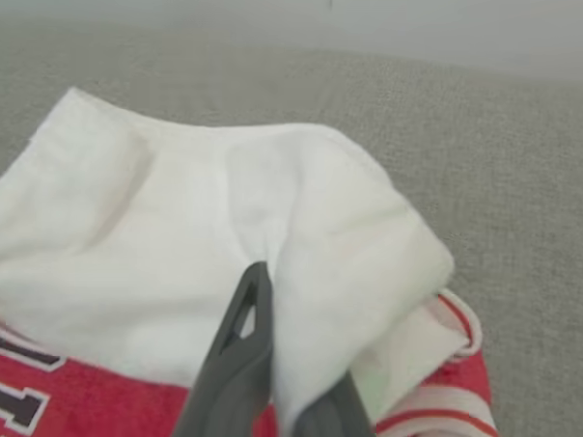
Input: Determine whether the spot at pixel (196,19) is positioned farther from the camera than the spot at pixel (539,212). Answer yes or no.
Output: yes
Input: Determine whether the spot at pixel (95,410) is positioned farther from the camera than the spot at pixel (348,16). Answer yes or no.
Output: no
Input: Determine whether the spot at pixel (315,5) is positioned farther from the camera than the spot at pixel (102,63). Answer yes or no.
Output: yes
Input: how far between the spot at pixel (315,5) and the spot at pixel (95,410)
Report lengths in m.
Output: 0.480 metres
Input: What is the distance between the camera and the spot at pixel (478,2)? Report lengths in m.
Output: 0.462 metres
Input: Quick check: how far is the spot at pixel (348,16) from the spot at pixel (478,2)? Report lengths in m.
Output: 0.133 metres
